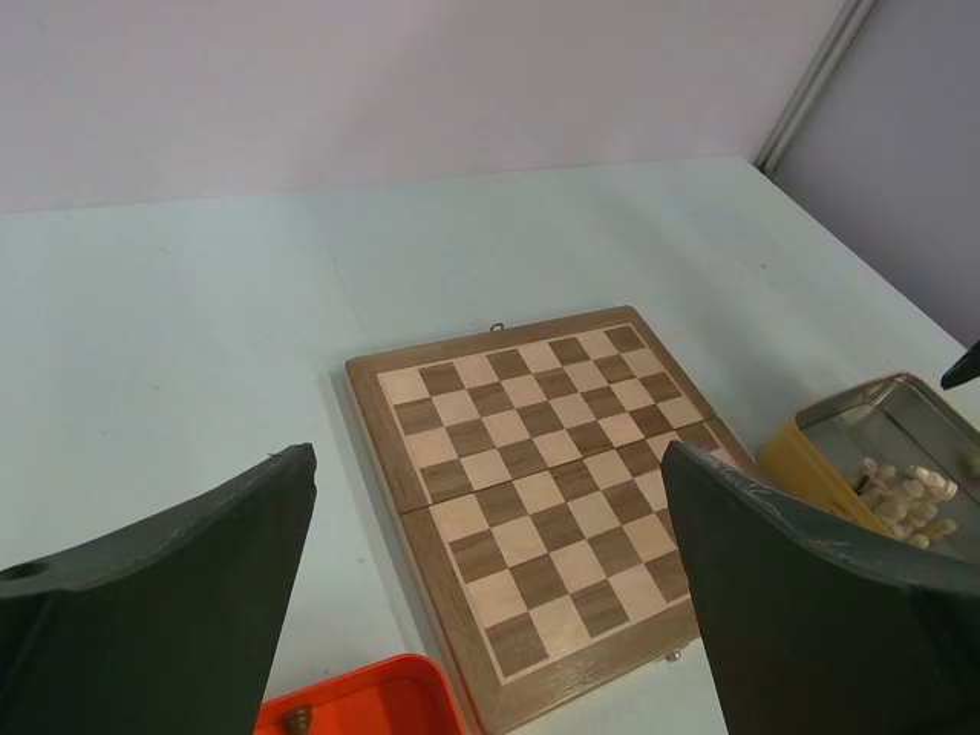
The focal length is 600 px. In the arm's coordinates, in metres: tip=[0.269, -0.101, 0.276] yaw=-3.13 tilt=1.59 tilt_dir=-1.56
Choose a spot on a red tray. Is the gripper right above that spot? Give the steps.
Red tray: at (400, 695)
Spot straight below the gripper: (408, 696)
Offset right in the image ≈ -0.005 m
Offset up in the image ≈ 0.000 m
Image right, in the arm's axes = (cos(yaw), sin(yaw)) = (cos(-3.13), sin(-3.13)) = (-1.000, -0.012)
Image up, in the arm's axes = (-sin(yaw), cos(yaw)) = (0.012, -1.000)
Move = offset right · image right + offset up · image up = -0.005 · (-1.000, -0.012) + 0.000 · (0.012, -1.000) = (0.005, 0.000) m
New position = tip + move = (0.269, -0.101) + (0.005, 0.000) = (0.274, -0.101) m
Distance to move = √(0.005² + 0.000²) = 0.005 m
Lined up (within 0.02 m)? 0.005 < 0.02, so yes
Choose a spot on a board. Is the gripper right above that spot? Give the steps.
Board: at (518, 440)
Spot straight below the gripper: (408, 696)
Offset right in the image ≈ 0.067 m
Offset up in the image ≈ 0.176 m
Image right, in the arm's axes = (cos(yaw), sin(yaw)) = (cos(-3.13), sin(-3.13)) = (-1.000, -0.012)
Image up, in the arm's axes = (-sin(yaw), cos(yaw)) = (0.012, -1.000)
Move = offset right · image right + offset up · image up = 0.067 · (-1.000, -0.012) + 0.176 · (0.012, -1.000) = (-0.065, -0.177) m
New position = tip + move = (0.269, -0.101) + (-0.065, -0.177) = (0.204, -0.278) m
Distance to move = √((-0.065)² + (-0.177)²) = 0.189 m
Lined up (within 0.02 m)? 0.189 ≥ 0.02, so no
